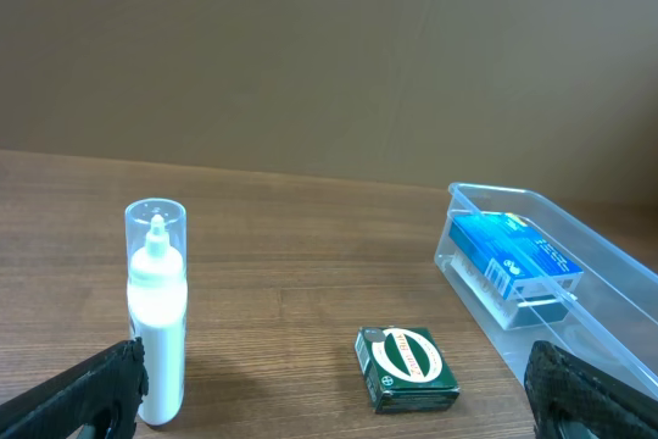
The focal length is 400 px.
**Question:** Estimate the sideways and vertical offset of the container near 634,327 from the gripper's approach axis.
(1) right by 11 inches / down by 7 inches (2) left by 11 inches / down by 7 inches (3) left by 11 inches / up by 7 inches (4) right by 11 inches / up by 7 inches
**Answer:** (1) right by 11 inches / down by 7 inches

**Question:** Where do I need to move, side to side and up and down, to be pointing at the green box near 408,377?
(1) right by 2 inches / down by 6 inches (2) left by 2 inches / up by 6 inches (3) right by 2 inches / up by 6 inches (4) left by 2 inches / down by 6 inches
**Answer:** (1) right by 2 inches / down by 6 inches

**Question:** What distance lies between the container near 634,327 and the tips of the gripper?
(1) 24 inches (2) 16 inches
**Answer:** (2) 16 inches

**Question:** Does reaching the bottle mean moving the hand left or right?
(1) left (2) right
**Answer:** (1) left

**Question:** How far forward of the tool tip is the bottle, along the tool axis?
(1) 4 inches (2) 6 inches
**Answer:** (1) 4 inches

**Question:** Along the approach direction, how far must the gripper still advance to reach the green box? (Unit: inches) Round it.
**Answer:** 5 inches.

